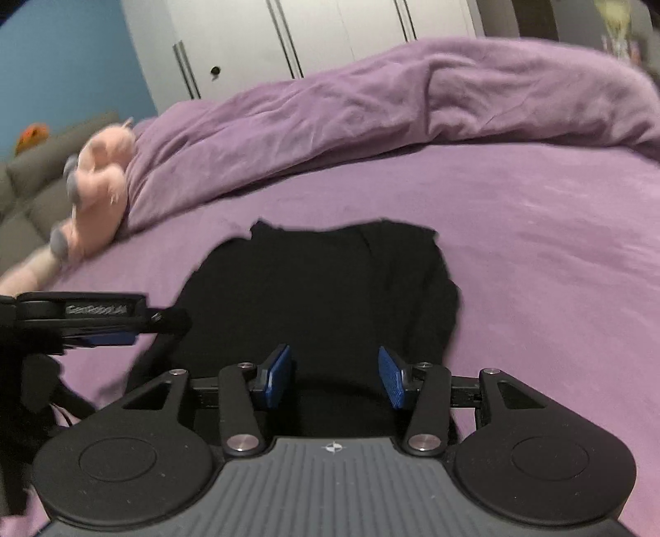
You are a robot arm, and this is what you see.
Q: I need to know which is nearer the camera, the purple bed located at (536, 256) or the bunched duvet located at (371, 95).
A: purple bed
Q: Distance of the bunched duvet located at (371, 95) relative to the purple bed located at (536, 256) (mm)? Digits only.
A: 432
Q: Measure the straight-line distance from the spot at (548, 374) to the spot at (390, 175). (Unit: mm) Digits only.
A: 369
